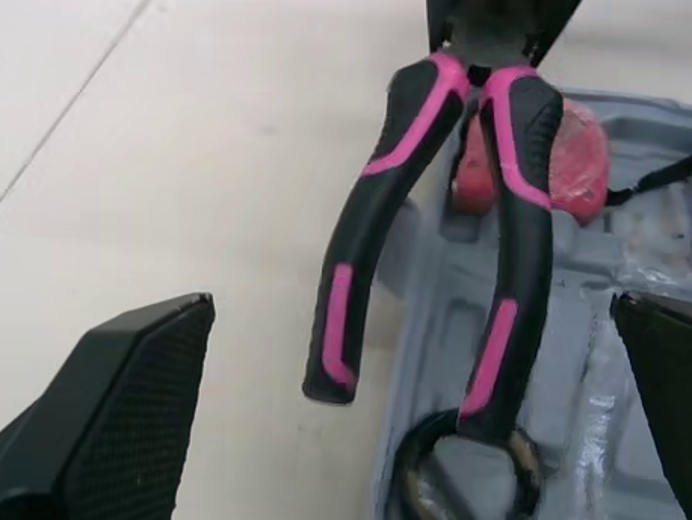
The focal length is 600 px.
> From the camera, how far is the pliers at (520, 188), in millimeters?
I'd estimate 149 millimeters.
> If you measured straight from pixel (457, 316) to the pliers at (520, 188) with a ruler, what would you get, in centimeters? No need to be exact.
Just about 8 centimeters.
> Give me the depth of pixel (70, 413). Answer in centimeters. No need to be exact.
Its depth is about 6 centimeters.
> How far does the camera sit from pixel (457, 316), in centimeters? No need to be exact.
Roughly 22 centimeters.
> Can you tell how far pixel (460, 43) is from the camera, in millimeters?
It's 182 millimeters away.
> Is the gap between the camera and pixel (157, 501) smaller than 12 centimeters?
Yes.
